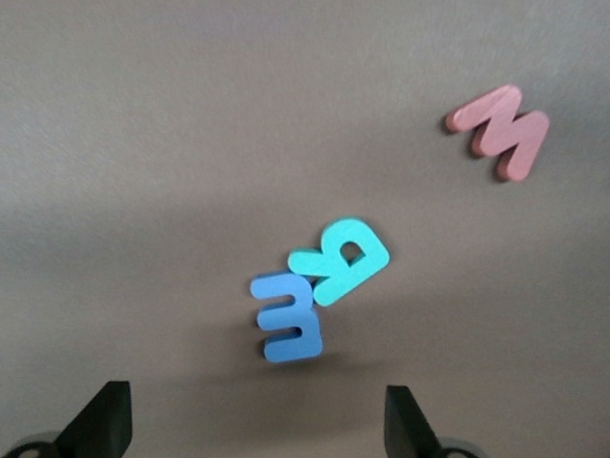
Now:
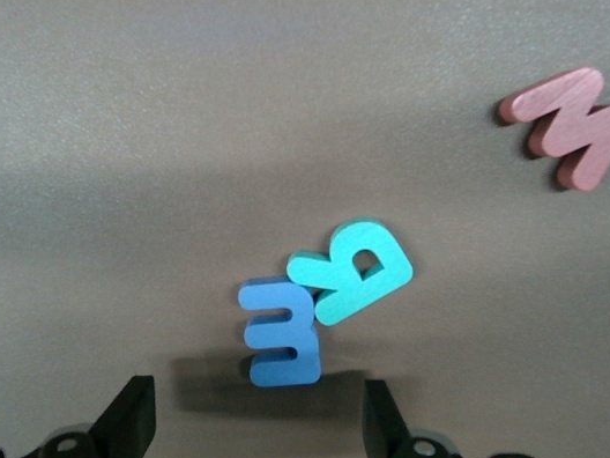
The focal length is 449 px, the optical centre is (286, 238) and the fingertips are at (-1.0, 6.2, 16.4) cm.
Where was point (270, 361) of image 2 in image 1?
[281, 340]
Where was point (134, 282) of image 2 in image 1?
[163, 285]
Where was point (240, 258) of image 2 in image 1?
[249, 257]
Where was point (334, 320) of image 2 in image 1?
[330, 301]
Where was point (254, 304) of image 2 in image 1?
[264, 294]
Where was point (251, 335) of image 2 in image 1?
[263, 320]
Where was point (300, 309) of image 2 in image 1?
[302, 294]
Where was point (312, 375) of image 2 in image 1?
[315, 348]
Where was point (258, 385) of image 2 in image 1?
[271, 361]
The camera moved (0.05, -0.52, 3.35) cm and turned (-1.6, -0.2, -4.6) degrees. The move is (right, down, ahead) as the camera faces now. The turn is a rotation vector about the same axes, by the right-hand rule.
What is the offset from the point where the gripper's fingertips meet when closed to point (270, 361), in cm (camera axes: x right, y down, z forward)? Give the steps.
Match in image 1: (281, 340)
Lens distortion: small
With the camera's turn undone = (281, 340) rotated by (1.6, 0.2, 4.6) degrees = (275, 326)
Shift in y = 326 - 361 = -35 px
Pixels from centre = 326 - 238 = 88 px
Depth = (focal length * move down - pixels from centre * move ahead) / shift = (449 * (-0.52) - 88 * 3.35) / (-35) = (-233.48 - 294.8) / (-35) = -528.28 / (-35) = 15.1 cm
Right of the camera = (x - centre x) * depth / focal length = (270 - 286) * 15.1 / 449 = -0.5 cm
Down from the camera = (y - centre y) * depth / focal length = (361 - 238) * 15.1 / 449 = 4.1 cm
Offset = (right, down, depth) - fingertips = (-0.5, 4.1, 15.1) - (-1.0, 6.2, 16.4) = (0.5, -2.1, -1.3) cm
Would the fingertips close on that exact spot? no
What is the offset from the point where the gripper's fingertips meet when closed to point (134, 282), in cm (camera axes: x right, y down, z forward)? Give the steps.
Match in image 1: (163, 285)
Lens distortion: small
With the camera's turn undone = (163, 285) rotated by (1.6, 0.2, 4.6) degrees = (162, 262)
Shift in x = 162 - 134 = 28 px
Pixels from centre = 162 - 286 = -124 px
Depth = (focal length * move right - pixels from centre * move ahead) / shift = (449 * 0.05 - (-124) * 3.35) / 28 = (22.45 - (-415.4)) / 28 = 437.85 / 28 = 15.6 cm
Right of the camera = (x - centre x) * depth / focal length = (134 - 286) * 15.6 / 449 = -5.3 cm
Down from the camera = (y - centre y) * depth / focal length = (282 - 238) * 15.6 / 449 = 1.5 cm
Offset = (right, down, depth) - fingertips = (-5.3, 1.5, 15.6) - (-1.0, 6.2, 16.4) = (-4.3, -4.7, -0.8) cm
Would the fingertips close on that exact spot? no
